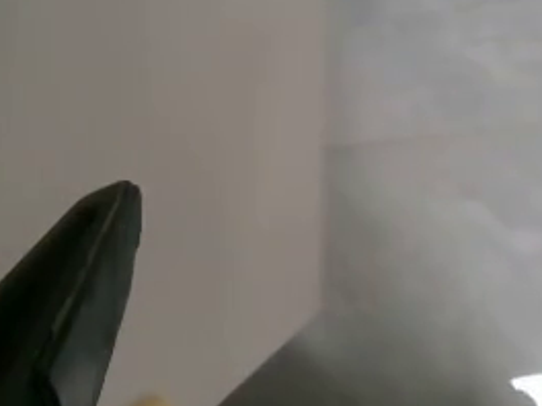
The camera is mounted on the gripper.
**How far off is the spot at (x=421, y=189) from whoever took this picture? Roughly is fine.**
70 centimetres

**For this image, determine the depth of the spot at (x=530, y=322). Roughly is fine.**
68 centimetres

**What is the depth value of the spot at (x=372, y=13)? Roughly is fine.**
71 centimetres

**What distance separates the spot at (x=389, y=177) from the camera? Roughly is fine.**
71 centimetres

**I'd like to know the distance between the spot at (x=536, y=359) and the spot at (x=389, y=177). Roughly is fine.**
25 centimetres

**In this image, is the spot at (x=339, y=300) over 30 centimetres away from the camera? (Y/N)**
Y

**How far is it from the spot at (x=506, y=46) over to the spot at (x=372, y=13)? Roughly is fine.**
15 centimetres

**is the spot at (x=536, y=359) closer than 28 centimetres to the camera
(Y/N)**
N

